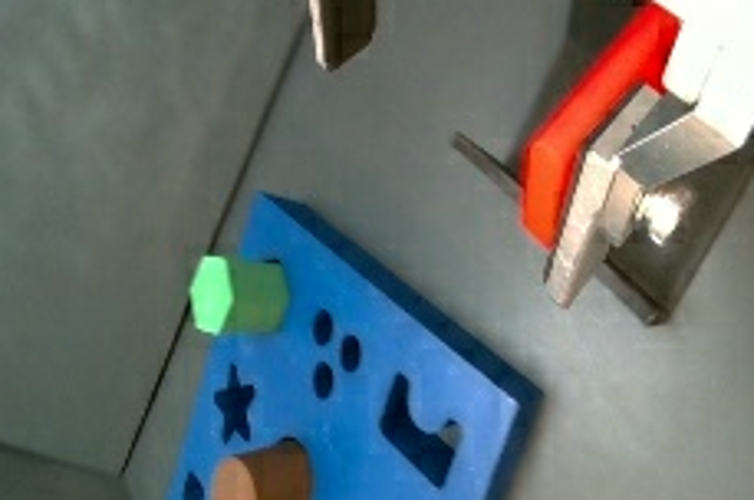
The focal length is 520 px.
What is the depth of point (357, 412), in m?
0.328
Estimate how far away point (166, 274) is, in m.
0.477
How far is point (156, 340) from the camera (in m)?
0.494
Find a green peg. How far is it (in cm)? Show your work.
Position in the image: (225, 294)
Opposite edges: (192, 296), (288, 296)
Apparent size = 288 - 192 = 96 px
Physical size ~ 6.2 cm
Depth = focal length * physical size / apparent size = 520 * 6.2 / 96 = 33.6 cm
